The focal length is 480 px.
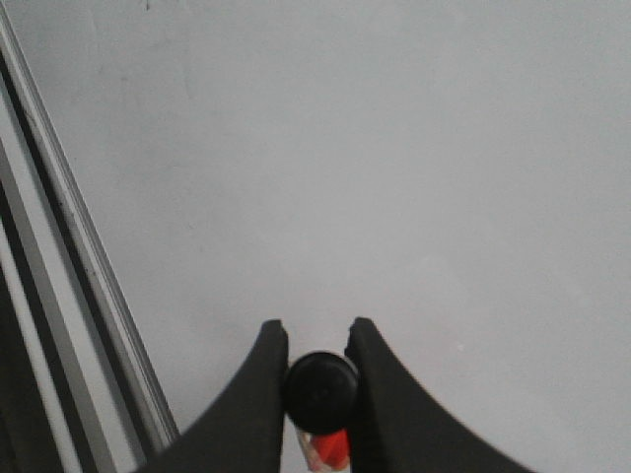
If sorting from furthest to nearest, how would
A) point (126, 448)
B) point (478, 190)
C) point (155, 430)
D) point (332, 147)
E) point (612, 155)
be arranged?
point (126, 448), point (155, 430), point (332, 147), point (478, 190), point (612, 155)

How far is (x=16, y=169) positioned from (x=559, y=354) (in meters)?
0.381

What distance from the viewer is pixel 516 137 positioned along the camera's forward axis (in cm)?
17.9

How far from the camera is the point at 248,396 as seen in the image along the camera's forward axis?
8.0 cm

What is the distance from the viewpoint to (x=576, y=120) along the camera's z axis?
0.169 meters

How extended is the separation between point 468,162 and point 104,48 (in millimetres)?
256

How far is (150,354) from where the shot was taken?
0.902ft

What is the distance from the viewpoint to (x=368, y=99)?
0.697ft

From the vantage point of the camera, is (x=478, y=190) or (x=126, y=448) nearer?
(x=478, y=190)

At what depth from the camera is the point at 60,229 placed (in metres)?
0.335

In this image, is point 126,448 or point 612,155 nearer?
point 612,155

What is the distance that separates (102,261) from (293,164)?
153 millimetres

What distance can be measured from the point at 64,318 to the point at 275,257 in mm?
176

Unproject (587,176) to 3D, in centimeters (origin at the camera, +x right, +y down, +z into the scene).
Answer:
(9.1, -1.7, 16.6)

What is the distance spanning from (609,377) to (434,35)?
0.141 meters

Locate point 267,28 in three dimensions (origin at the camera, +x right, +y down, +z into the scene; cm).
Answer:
(-2.6, -10.1, 24.7)

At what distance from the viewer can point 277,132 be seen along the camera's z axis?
23.8cm

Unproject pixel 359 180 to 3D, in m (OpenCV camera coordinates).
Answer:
(0.018, -0.020, 0.211)

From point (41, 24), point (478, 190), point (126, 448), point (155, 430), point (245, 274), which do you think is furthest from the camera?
point (41, 24)

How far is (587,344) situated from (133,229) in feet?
0.791

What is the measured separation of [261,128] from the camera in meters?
0.243

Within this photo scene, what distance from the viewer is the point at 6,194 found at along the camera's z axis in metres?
0.367

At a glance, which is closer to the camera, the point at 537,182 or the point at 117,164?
the point at 537,182
